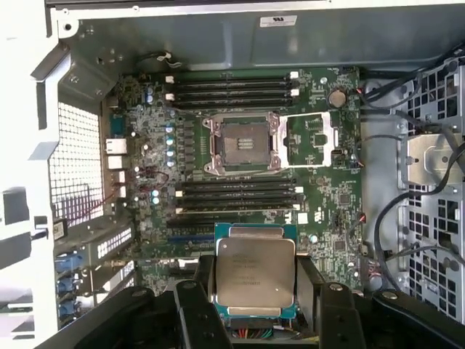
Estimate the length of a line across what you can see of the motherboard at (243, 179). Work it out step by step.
Real size ~ 28.8 cm
Opposite edges: (128, 182), (360, 177)
Size in pixels = sqrt((360 - 128)**2 + (182 - 177)**2) = 232 px
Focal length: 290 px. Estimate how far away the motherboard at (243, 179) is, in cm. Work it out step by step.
Distance = focal length * real size / size in pixels = 290 * 28.8 / 232 = 36.0 cm
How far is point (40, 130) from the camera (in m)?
0.220
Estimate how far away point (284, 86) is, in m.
0.346
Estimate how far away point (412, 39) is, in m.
0.284
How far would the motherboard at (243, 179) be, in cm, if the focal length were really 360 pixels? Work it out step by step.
Distance = focal length * real size / size in pixels = 360 * 28.8 / 232 = 44.7 cm
